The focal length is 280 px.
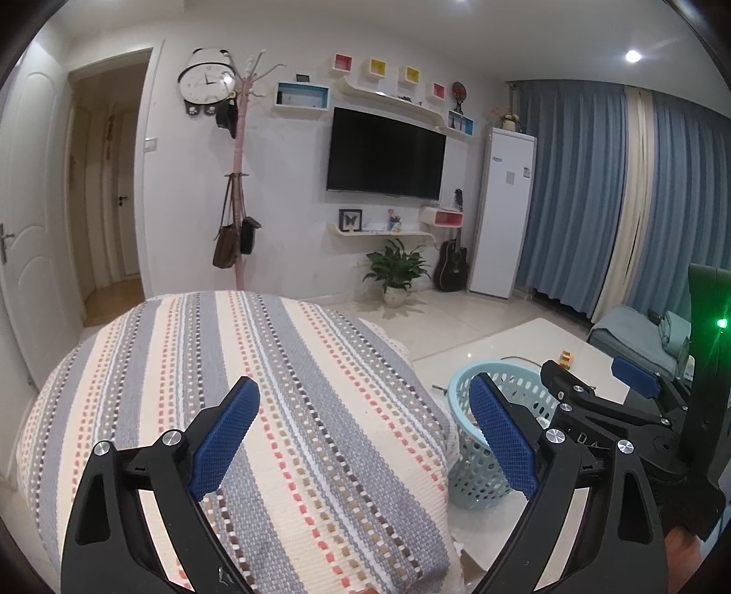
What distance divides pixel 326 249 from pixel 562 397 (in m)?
2.064

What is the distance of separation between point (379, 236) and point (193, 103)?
5.791ft

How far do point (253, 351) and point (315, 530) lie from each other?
268 millimetres

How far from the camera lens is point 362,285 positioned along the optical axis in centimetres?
237.9

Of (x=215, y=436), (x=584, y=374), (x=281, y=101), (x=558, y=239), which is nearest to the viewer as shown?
(x=215, y=436)

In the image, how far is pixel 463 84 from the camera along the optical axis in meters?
2.083

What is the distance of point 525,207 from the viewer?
7.514ft

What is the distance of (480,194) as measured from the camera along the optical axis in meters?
2.707

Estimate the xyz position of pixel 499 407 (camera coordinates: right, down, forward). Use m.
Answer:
(0.049, 0.040, 0.089)

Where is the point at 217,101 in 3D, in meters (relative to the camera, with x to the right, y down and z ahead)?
(-0.925, -1.235, 1.275)

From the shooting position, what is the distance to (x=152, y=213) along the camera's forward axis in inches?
54.19

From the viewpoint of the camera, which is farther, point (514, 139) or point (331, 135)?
point (514, 139)

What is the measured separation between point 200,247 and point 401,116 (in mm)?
1829

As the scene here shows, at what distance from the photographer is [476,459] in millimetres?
387

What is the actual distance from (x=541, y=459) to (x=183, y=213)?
77.32 inches

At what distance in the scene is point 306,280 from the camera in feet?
6.958

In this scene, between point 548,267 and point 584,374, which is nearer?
point 584,374

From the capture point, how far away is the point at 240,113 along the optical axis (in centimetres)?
125.3

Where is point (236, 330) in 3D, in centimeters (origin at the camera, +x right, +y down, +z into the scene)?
(-20.7, 5.3, 41.9)

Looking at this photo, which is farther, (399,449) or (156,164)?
(156,164)

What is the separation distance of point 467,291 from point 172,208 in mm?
2719

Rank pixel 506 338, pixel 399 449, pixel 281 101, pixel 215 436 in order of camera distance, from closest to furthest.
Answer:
pixel 215 436 → pixel 399 449 → pixel 506 338 → pixel 281 101

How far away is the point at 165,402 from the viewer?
26.0 centimetres
